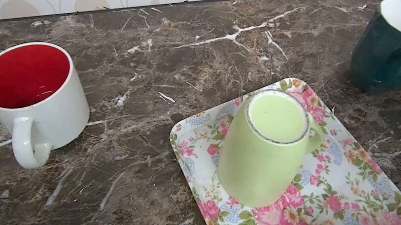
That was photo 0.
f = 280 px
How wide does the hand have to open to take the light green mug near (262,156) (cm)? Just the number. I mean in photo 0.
7.3
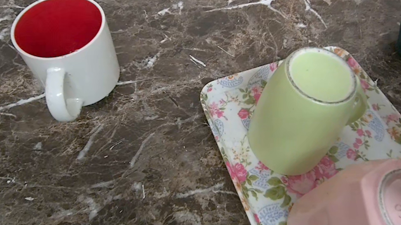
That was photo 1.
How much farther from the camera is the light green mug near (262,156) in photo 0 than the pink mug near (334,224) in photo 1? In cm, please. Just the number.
5.3
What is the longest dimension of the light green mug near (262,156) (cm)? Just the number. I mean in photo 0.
11.9
